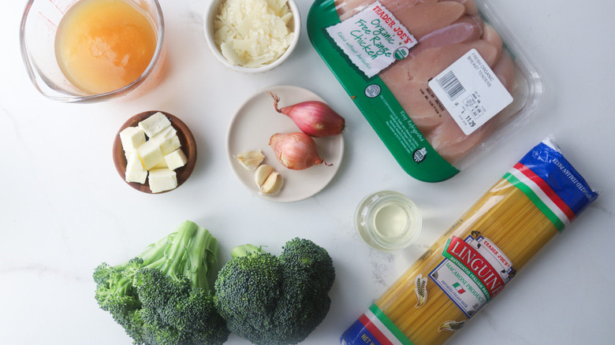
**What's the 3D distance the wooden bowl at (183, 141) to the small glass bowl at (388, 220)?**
~8.4 in

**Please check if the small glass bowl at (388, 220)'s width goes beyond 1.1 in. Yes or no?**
yes

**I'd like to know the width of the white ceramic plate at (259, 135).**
It measures about 4.5 in.

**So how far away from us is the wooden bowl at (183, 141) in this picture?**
Depth: 21.8 in.

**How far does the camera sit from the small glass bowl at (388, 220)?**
The depth is 21.9 in.

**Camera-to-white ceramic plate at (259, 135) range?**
Depth: 22.2 in.

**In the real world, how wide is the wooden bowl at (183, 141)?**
roughly 3.1 in

